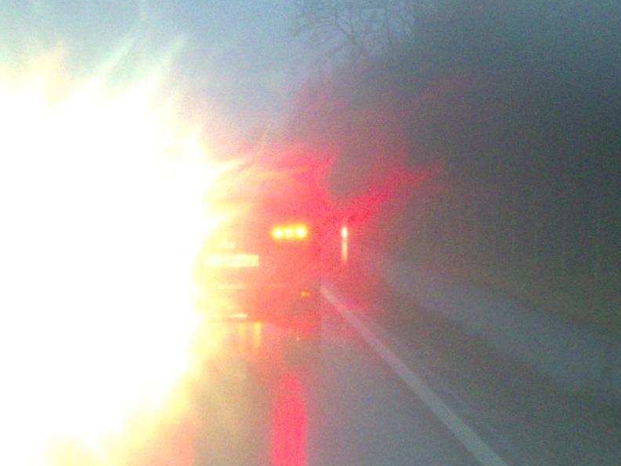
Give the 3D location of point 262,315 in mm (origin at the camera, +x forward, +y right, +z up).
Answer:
(24847, -446, -767)

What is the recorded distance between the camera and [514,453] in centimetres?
1553

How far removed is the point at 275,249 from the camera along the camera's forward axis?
24712mm

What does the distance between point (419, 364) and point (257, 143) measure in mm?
2646

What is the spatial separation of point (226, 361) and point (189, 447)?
2.86ft

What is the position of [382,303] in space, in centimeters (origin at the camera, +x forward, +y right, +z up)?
(2474, 67, -65)

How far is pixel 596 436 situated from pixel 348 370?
715 centimetres

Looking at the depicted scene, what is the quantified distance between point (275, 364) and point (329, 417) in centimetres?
71

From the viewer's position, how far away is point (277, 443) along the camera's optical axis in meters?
24.7

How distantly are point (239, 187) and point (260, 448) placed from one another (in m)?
2.41

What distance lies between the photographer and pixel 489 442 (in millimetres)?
16663

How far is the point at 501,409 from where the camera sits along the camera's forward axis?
64.3ft

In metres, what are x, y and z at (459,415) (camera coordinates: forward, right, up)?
(18.42, 1.02, -1.25)

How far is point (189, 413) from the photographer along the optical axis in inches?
970

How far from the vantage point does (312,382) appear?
977 inches

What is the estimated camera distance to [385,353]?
24.9m

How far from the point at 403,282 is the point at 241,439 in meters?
2.08

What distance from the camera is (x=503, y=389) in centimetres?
2112
